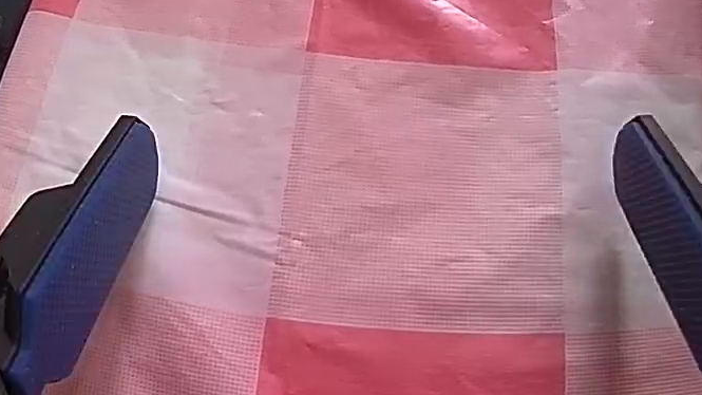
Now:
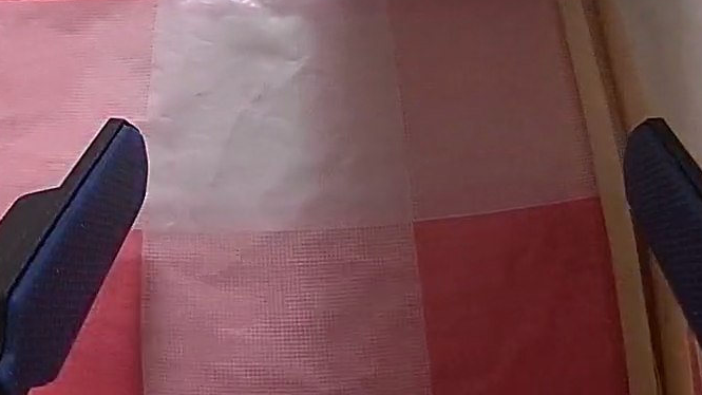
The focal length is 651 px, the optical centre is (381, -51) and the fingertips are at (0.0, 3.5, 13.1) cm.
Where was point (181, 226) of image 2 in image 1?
[603, 326]
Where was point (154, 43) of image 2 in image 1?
[560, 127]
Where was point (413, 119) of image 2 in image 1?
out of view
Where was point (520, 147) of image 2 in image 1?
out of view
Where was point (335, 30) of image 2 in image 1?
out of view
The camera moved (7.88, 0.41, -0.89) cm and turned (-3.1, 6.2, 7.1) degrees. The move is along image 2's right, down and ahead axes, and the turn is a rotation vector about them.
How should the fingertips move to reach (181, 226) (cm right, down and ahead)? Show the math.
Same point in image 1: (603, 326)
Lens distortion: too large to triangulate
Depth: about 11.8 cm
Right of the camera: about -4.0 cm
Down from the camera: about 5.6 cm
Offset = (right, down, depth) - fingertips = (-4.0, 5.6, 11.8) - (0.0, 3.5, 13.1) = (-4.0, 2.1, -1.3) cm
Would closing now pinch that exact spot? maybe
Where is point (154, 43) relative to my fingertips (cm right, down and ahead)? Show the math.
Same point in image 1: (560, 127)
Lens distortion: small
With the camera's turn undone = (560, 127) rotated by (3.1, -6.2, -7.1) degrees = (502, 68)
Disparity in x = 502 - 154 = 348 px
Pixels from centre = 502 - 381 = 121 px
Depth = (focal length * move right - pixels from centre * move ahead) / disparity = (651 * 7.88 - 121 * (-0.89)) / 348 = (5129.88 - (-107.69)) / 348 = 5237.57 / 348 = 15.1 cm
Right of the camera: about -5.5 cm
Down from the camera: about 2.3 cm
Offset = (right, down, depth) - fingertips = (-5.5, 2.3, 15.1) - (0.0, 3.5, 13.1) = (-5.5, -1.2, 2.0) cm
Would closing now pinch that exact spot? no
